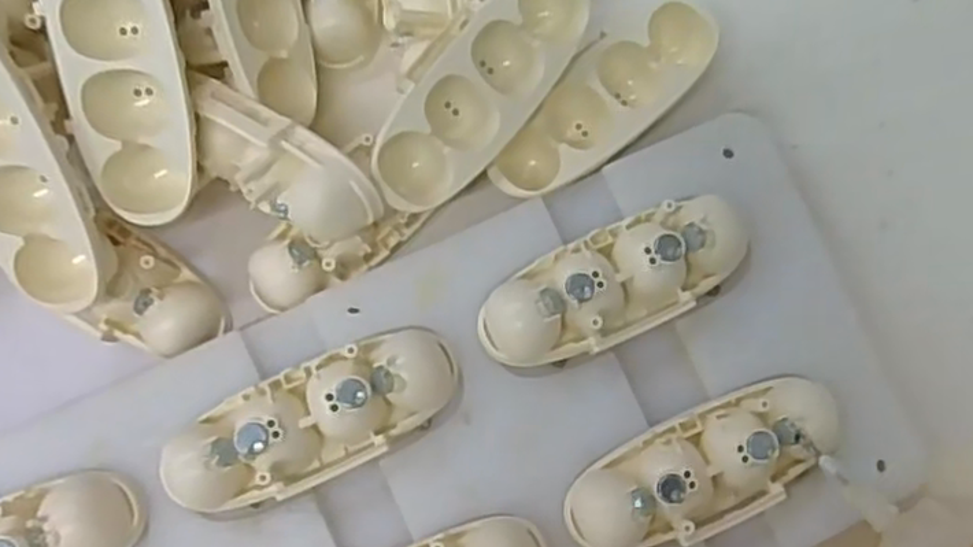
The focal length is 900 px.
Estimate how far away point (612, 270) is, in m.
0.192
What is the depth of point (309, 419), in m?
0.183
